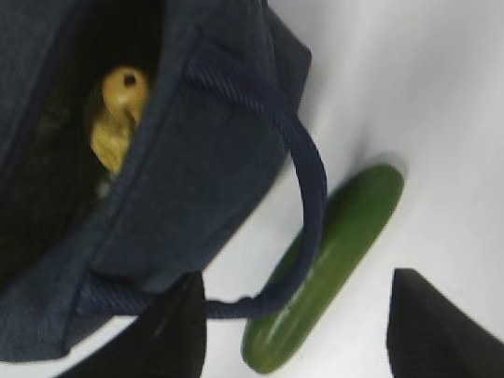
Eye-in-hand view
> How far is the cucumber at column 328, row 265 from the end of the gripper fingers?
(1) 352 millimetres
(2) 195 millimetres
(2)
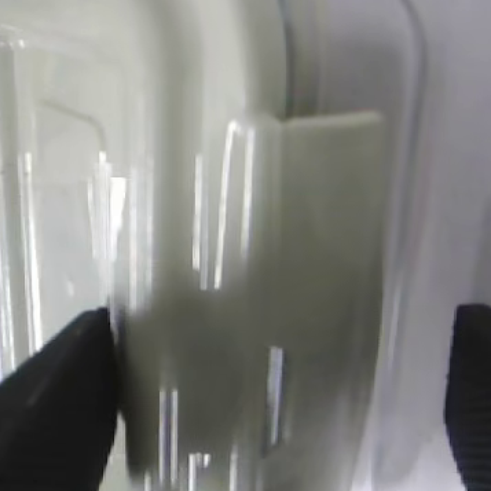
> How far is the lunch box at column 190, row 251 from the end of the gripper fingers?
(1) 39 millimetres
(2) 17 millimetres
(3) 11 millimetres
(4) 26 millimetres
(1)
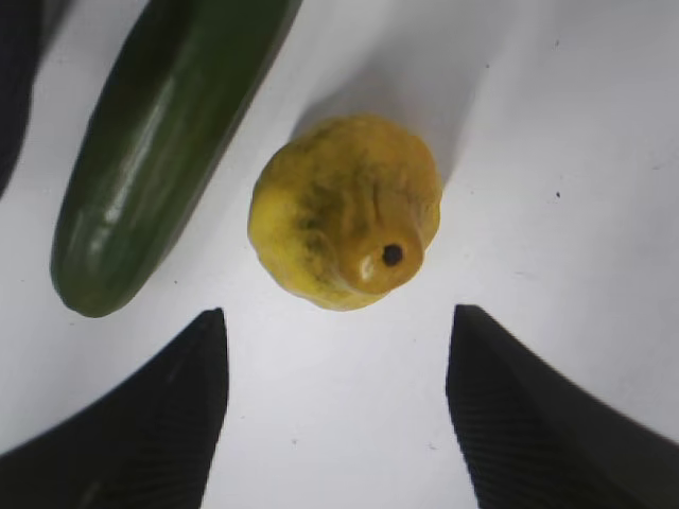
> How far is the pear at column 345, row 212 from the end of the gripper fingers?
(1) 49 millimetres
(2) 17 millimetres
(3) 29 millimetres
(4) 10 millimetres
(1)
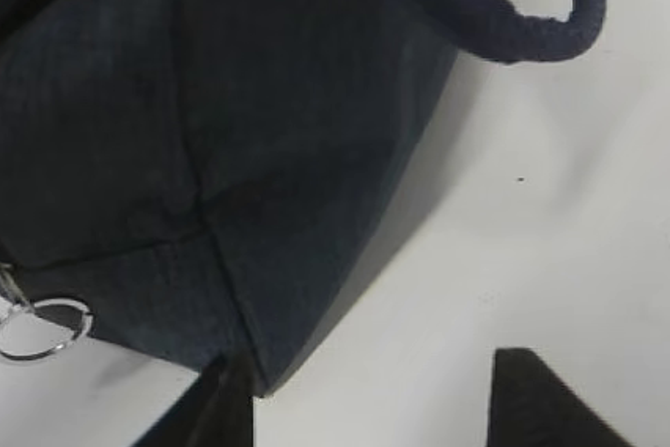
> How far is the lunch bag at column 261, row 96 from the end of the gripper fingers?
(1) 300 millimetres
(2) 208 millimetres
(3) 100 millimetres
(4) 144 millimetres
(3)
